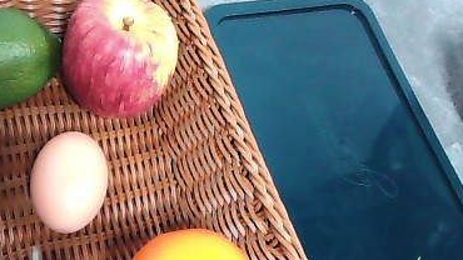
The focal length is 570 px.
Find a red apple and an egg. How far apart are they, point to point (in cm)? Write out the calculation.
Red apple: pixel (119, 43), depth ~ 32.3 cm
Egg: pixel (69, 168), depth ~ 31.7 cm
Offset in the image plane ~ 7.6 cm
Depth offset = 32.3 - 31.7 = 0.6 cm
Distance = sqrt(offset in the image plane**2 + depth offset**2) = sqrt(7.6**2 + 0.6**2) = 7.6 cm
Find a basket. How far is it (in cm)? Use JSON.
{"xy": [187, 161], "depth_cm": 37.1}
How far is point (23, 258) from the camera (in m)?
0.327
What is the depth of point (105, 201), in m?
0.356
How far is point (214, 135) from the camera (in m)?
0.354
